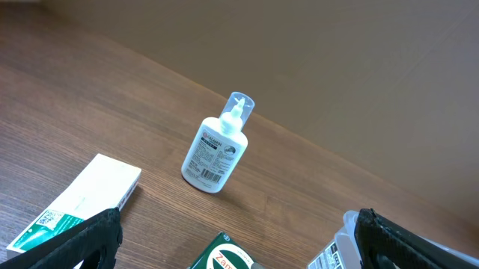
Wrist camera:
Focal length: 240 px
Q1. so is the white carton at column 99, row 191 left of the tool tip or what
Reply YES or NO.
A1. YES

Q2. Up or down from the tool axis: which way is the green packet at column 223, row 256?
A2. Shift down.

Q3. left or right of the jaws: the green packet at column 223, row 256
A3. My answer: left.

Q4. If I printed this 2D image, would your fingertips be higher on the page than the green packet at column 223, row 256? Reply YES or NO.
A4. YES.

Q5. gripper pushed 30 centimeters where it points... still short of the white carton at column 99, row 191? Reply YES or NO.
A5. NO

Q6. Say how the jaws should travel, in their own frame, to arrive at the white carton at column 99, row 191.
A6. You'd move 0.136 meters to the left, 0.080 meters down and 0.114 meters forward.

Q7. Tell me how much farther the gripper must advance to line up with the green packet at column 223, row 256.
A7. 0.090 meters from the fingertips.

